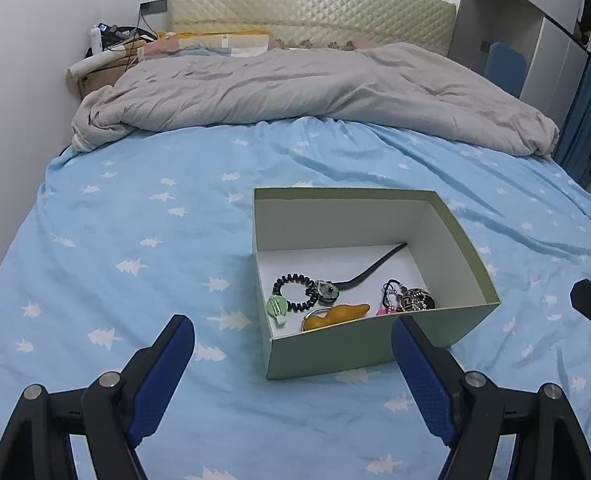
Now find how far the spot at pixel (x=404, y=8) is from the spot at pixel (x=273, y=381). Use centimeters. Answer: 198 cm
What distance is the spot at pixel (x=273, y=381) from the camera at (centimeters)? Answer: 29 cm
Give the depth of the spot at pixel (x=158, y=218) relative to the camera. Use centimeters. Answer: 43 cm
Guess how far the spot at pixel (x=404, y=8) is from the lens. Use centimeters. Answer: 131 cm
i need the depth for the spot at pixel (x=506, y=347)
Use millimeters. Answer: 323 mm
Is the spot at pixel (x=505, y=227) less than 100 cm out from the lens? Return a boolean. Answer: true
